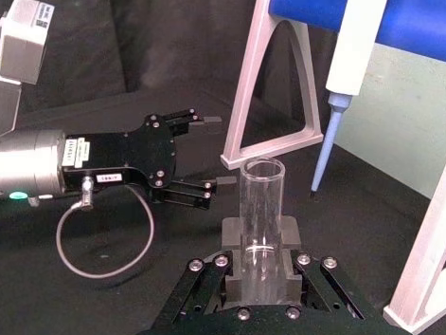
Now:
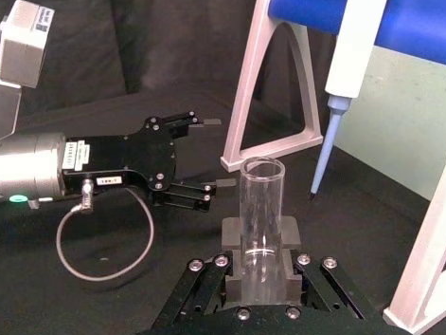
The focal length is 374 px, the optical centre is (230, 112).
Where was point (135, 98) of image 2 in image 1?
[135, 96]
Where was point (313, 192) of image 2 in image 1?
[314, 190]
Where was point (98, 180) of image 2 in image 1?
[99, 177]
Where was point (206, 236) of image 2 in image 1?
[206, 235]
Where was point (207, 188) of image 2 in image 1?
[208, 185]
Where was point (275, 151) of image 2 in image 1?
[275, 149]
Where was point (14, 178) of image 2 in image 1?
[14, 175]
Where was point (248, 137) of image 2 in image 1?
[248, 135]
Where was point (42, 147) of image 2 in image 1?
[42, 144]
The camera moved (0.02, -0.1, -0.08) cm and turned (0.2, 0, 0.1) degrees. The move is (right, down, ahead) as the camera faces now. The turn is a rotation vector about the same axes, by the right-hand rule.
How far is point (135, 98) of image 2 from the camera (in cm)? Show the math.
Same point in image 1: (135, 96)
Lens distortion: small
Corrected for the turn = (135, 96) rotated by (-0.2, 0, -0.1) degrees = (135, 97)
Disparity in y = 97 − 98 = -1 px, too small to triangulate
Depth ≈ 74.3 cm
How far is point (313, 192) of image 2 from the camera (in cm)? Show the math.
Same point in image 1: (314, 190)
Lens distortion: small
Corrected for the turn = (314, 190) rotated by (-0.2, 0, -0.1) degrees = (314, 191)
Disparity in x = 314 − 313 = 1 px, too small to triangulate
Depth ≈ 36.2 cm
